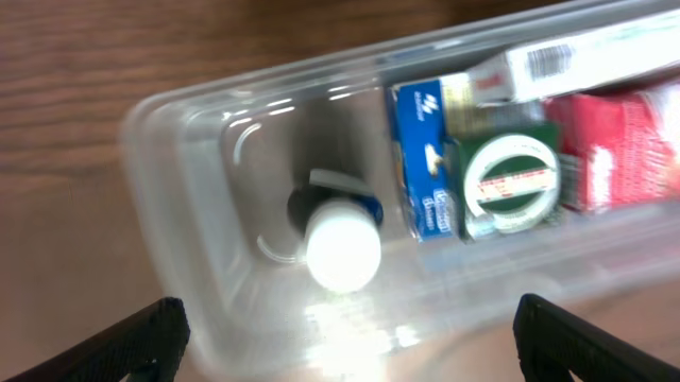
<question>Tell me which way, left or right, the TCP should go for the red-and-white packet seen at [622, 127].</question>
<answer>right</answer>
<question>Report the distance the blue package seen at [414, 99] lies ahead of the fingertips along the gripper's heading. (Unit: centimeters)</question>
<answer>about 14.2 cm</answer>
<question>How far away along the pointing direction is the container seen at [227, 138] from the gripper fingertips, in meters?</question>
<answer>about 0.157 m</answer>
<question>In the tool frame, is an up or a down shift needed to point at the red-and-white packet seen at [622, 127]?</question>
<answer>up</answer>
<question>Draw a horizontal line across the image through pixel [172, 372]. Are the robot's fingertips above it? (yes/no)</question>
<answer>yes</answer>
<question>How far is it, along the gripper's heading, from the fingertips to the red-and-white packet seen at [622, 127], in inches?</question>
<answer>about 4.3 in</answer>
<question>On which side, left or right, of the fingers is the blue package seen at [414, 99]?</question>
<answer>right</answer>
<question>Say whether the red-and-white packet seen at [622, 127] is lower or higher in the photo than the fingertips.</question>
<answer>higher</answer>
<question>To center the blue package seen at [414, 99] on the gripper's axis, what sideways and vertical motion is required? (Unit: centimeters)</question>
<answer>4.4 cm right, 3.1 cm up</answer>
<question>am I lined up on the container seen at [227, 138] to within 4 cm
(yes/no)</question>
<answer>no</answer>
